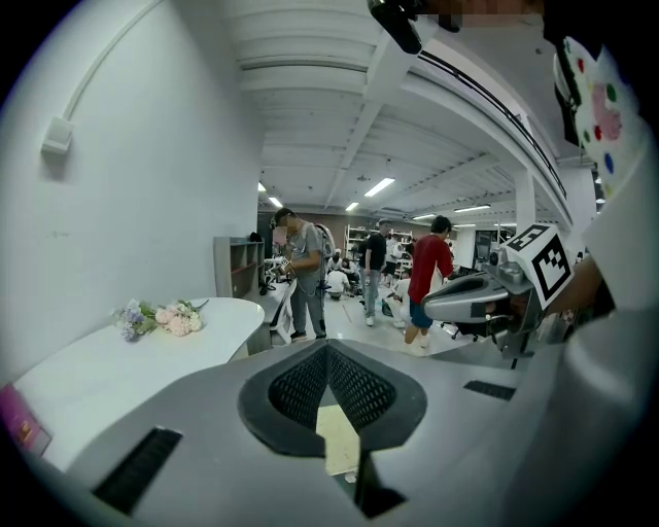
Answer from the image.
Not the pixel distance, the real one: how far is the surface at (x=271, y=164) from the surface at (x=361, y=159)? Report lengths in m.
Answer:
2.085 metres
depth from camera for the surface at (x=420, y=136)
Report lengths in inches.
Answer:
79.7 inches
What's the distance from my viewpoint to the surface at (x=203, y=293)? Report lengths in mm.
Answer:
889 millimetres
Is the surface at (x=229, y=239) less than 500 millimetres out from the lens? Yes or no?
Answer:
no
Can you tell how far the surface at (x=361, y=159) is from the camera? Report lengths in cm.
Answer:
304.7 centimetres
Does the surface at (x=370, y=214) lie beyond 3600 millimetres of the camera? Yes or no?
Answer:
yes
